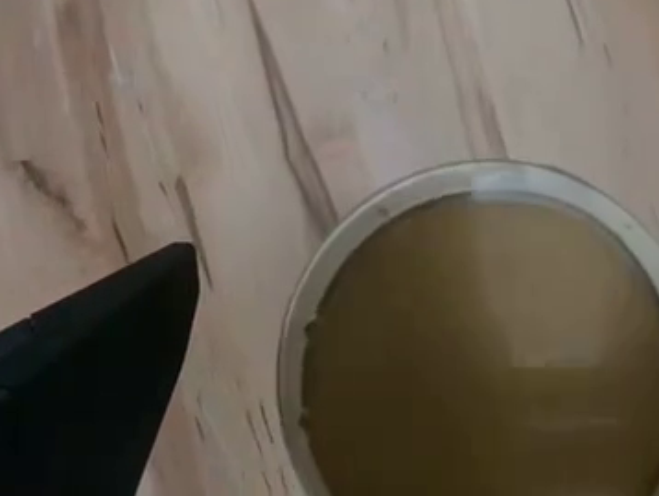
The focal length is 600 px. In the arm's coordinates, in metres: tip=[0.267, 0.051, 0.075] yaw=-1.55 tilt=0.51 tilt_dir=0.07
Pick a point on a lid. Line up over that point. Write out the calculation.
Lid: pixel (492, 334)
Going straight down, the gripper lands at: (412, 274)
Gap right in the picture ≈ 0.009 m
Gap up in the picture ≈ -0.008 m
Picture right, in the arm's axes = (cos(yaw), sin(yaw)) = (cos(-1.55), sin(-1.55)) = (0.021, -1.000)
Picture up, in the arm's axes = (-sin(yaw), cos(yaw)) = (1.000, 0.021)
Move = gap right × picture right + gap up × picture up = 0.009 × (0.021, -1.000) + (-0.008) × (1.000, 0.021) = (-0.008, -0.009) m
Goal = tip + move = (0.267, 0.051) + (-0.008, -0.009) = (0.259, 0.042) m
Distance to move = √((-0.008)² + (-0.009)²) = 0.012 m
Lined up already (within 0.02 m)? 0.012 < 0.02, so yes
